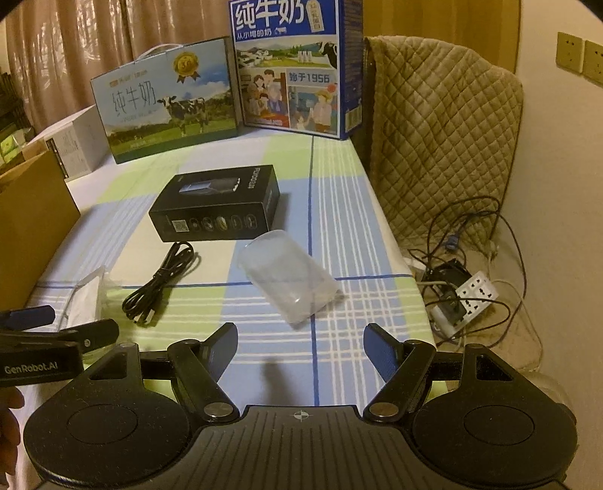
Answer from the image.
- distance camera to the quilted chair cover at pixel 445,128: 0.51 m.
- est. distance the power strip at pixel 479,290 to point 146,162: 0.72 m.
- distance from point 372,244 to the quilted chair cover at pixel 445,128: 0.44 m.
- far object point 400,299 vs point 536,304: Point 536,304.
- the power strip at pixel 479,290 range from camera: 0.50 m.
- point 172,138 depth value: 0.46 m.
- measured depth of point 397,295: 0.23 m.
